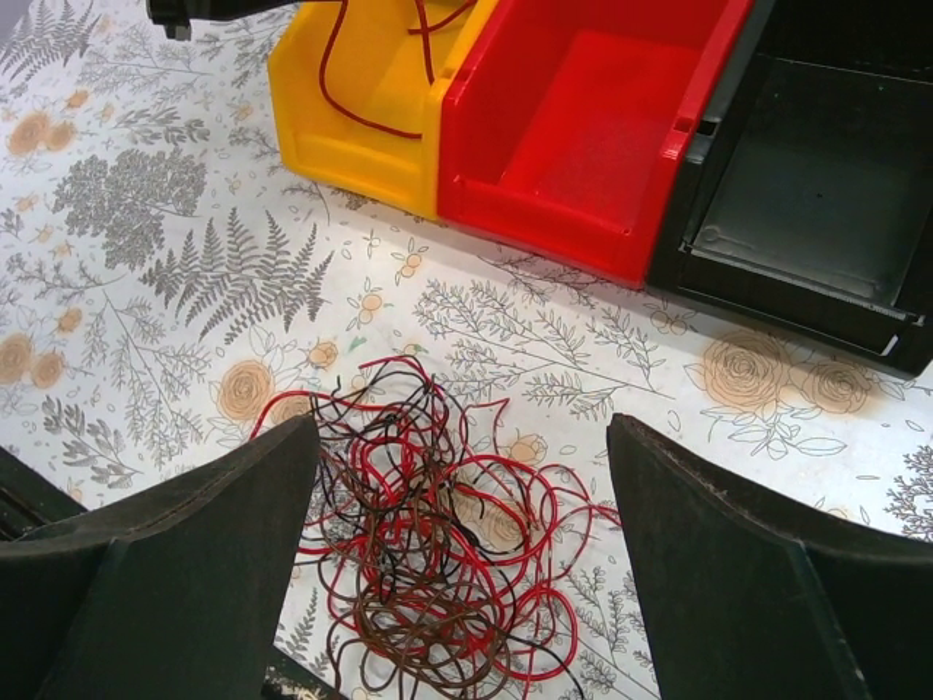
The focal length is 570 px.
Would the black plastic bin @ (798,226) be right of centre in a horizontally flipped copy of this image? no
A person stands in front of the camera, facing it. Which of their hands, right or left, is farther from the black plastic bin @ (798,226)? right
